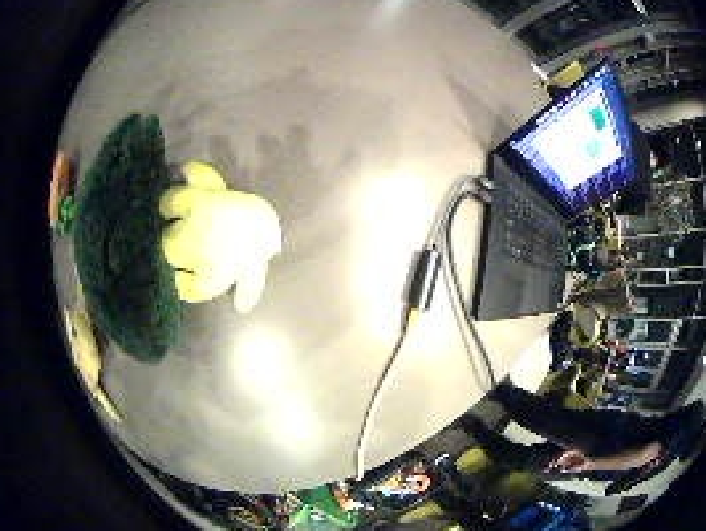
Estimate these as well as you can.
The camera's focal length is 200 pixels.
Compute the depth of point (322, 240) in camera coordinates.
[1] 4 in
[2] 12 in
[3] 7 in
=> 3
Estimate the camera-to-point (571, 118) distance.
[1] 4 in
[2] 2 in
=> 1
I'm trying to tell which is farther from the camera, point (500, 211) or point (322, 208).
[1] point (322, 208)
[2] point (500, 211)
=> 2
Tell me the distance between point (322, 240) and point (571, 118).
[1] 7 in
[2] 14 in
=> 2
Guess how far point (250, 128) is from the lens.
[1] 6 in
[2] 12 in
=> 1
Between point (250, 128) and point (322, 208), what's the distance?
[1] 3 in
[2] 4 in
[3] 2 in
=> 2
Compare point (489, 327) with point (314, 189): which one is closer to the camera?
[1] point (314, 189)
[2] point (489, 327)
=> 1
